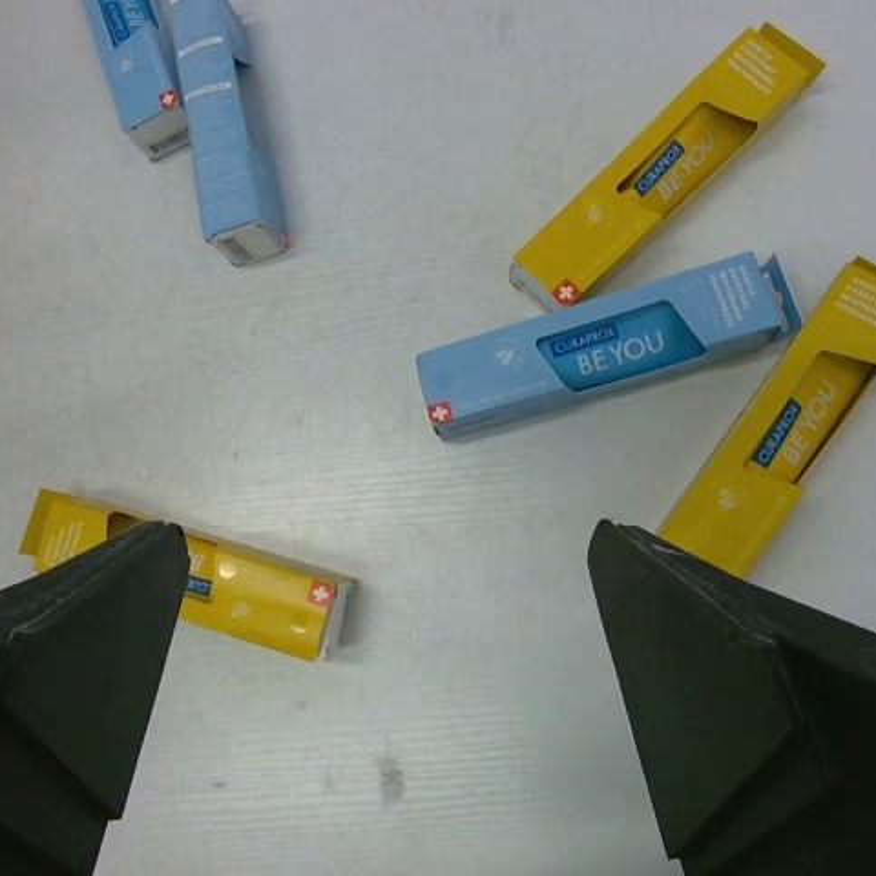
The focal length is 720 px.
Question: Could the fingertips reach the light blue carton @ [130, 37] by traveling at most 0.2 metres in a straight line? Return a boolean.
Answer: false

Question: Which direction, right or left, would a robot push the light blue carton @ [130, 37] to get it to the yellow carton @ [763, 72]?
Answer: right

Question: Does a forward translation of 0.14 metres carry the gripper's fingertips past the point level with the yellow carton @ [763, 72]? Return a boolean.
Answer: false

